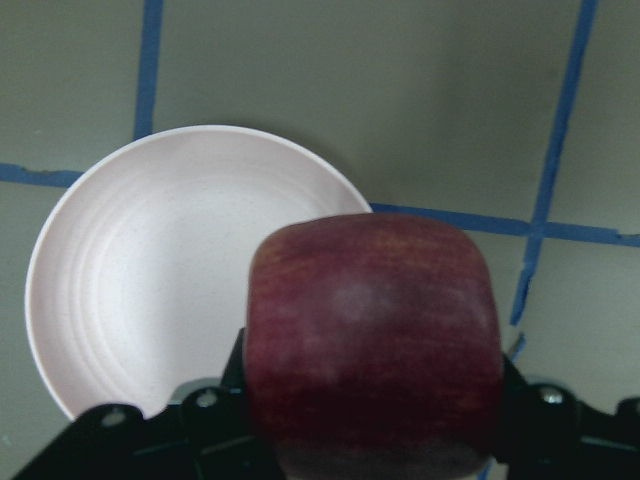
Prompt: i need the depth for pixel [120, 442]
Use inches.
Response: About 4 in

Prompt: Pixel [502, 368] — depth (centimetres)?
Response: About 12 cm

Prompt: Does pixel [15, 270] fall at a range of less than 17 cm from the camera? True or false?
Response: False

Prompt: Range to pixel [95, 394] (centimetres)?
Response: About 26 cm

